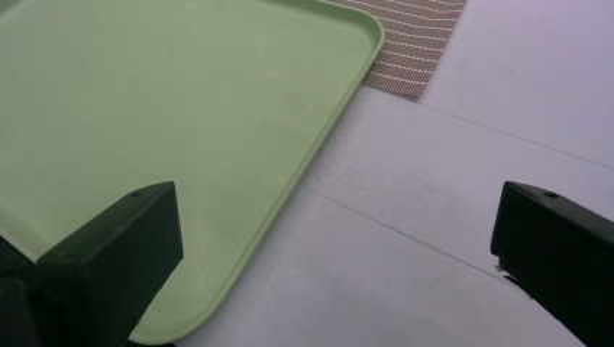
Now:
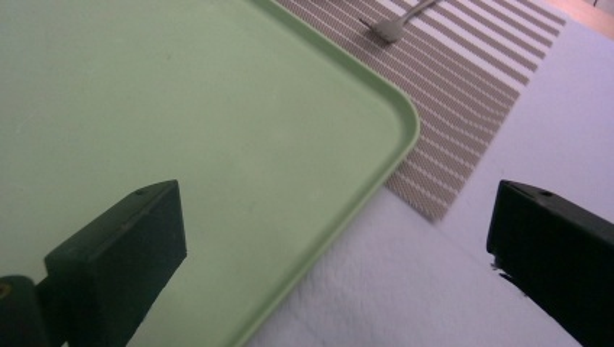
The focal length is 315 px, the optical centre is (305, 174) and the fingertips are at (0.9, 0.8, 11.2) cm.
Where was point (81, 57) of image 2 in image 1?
[108, 69]
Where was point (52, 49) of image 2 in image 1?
[87, 71]
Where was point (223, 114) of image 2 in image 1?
[224, 73]
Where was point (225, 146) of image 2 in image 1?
[231, 94]
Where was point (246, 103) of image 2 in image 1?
[240, 60]
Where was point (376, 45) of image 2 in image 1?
out of view
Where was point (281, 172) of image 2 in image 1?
[279, 99]
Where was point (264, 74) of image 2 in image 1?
[248, 36]
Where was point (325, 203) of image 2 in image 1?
[319, 110]
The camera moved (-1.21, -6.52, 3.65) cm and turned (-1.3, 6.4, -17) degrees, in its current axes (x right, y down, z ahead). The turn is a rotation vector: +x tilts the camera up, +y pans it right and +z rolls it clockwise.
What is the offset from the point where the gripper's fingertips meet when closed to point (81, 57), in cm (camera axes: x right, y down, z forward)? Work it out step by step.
In image 1: (108, 69)
Lens distortion: small
Corrected for the turn = (108, 69) rotated by (1.3, -6.4, 17) degrees = (99, -10)
Parallax in y = -10 − 57 = -67 px
Pixels from centre = -10 − 174 = -184 px
Depth = (focal length × move down − pixels from centre × move ahead) ÷ parallax = (315 × (-6.52) − (-184) × 3.65) ÷ (-67) = (-2053.8 − (-671.6)) ÷ (-67) = -1382.2 ÷ (-67) = 20.6 cm
Right of the camera ≈ -14.8 cm
Down from the camera ≈ -7.8 cm
Offset = (right, down, depth) − fingertips = (-14.8, -7.8, 20.6) − (0.9, 0.8, 11.2) = (-15.7, -8.6, 9.4) cm
Would closing now pinch that exact spot? no
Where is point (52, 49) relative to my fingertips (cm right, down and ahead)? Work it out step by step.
In image 1: (87, 71)
Lens distortion: small
Corrected for the turn = (87, 71) rotated by (1.3, -6.4, 17) degrees = (75, -17)
Parallax in y = -17 − 49 = -66 px
Pixels from centre = -17 − 174 = -191 px
Depth = (focal length × move down − pixels from centre × move ahead) ÷ parallax = (315 × (-6.52) − (-191) × 3.65) ÷ (-66) = (-2053.8 − (-697.15)) ÷ (-66) = -1356.65 ÷ (-66) = 20.6 cm
Right of the camera ≈ -16.7 cm
Down from the camera ≈ -8.2 cm
Offset = (right, down, depth) − fingertips = (-16.7, -8.2, 20.6) − (0.9, 0.8, 11.2) = (-17.6, -9.0, 9.4) cm
Would closing now pinch that exact spot? no
